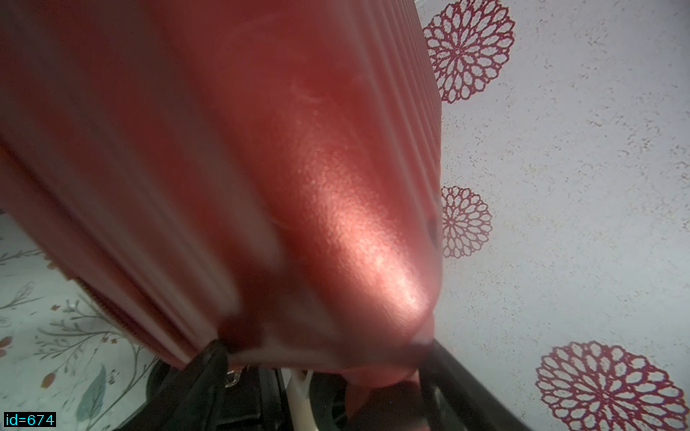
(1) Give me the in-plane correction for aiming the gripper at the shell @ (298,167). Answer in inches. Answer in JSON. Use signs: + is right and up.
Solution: {"right_in": -0.3, "up_in": 2.8}
